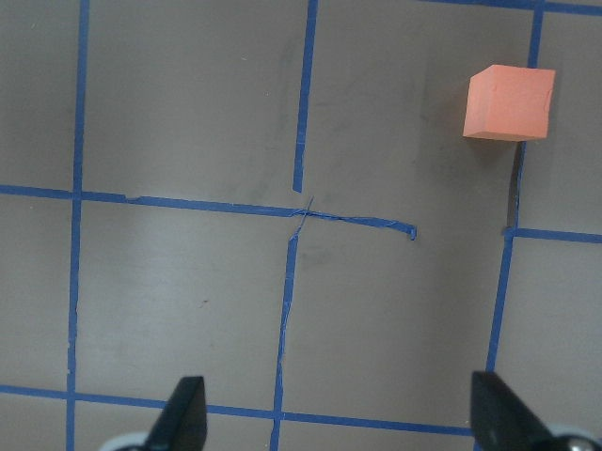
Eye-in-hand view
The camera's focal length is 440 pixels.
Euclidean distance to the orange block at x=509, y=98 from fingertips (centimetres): 35.5
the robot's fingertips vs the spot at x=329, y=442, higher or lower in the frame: higher
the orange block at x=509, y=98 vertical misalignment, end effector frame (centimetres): up: 15.2
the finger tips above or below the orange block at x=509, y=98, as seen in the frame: below
